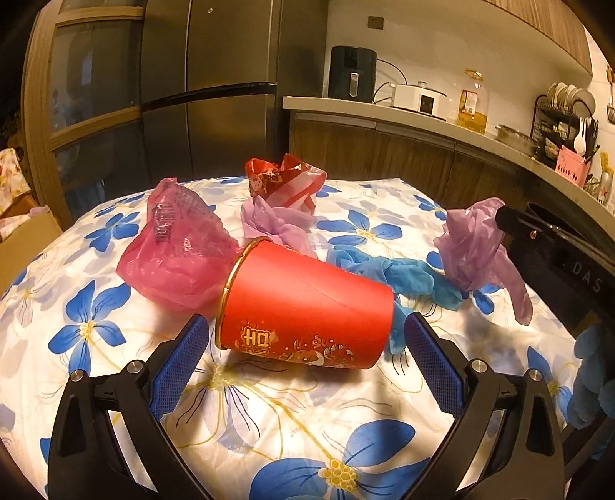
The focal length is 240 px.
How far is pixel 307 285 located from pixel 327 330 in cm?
2.4

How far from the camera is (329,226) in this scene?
0.27m

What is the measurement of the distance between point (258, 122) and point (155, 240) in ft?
2.42

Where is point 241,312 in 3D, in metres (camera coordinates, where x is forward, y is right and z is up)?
(0.107, -0.030, -0.029)

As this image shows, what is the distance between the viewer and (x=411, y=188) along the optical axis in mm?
486

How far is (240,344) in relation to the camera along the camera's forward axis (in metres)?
0.11

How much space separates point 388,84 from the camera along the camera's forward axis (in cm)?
88.4

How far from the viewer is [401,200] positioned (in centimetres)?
40.5

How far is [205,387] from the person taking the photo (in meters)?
0.12

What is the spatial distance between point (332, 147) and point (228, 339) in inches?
32.82

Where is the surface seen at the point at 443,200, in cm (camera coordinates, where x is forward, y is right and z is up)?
(77.7, 52.0, 19.3)

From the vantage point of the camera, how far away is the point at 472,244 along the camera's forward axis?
139 millimetres

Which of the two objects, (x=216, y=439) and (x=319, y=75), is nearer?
(x=216, y=439)

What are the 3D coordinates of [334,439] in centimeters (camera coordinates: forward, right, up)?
(9.9, 1.5, -10.3)

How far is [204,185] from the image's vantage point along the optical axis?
14.54 inches

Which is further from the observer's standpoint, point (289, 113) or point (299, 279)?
point (289, 113)

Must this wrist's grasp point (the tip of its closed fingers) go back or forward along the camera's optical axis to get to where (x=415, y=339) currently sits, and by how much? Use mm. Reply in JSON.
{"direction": "back", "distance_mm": 31}

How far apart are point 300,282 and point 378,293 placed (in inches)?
1.62

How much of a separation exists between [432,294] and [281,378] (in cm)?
14.3

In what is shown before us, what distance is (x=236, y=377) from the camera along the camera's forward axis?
0.12m

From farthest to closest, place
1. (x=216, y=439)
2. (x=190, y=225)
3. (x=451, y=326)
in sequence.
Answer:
(x=451, y=326) > (x=190, y=225) > (x=216, y=439)

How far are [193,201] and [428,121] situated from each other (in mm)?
800

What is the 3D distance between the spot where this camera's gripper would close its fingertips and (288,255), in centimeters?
3.4

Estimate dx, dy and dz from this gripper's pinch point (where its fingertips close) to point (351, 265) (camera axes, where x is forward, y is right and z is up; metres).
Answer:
(0.058, 0.036, 0.023)

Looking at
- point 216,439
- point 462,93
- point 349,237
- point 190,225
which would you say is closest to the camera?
point 216,439

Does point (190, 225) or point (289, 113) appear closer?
point (190, 225)

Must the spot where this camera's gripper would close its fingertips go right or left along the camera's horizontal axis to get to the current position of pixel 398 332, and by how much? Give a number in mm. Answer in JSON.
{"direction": "right", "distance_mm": 59}
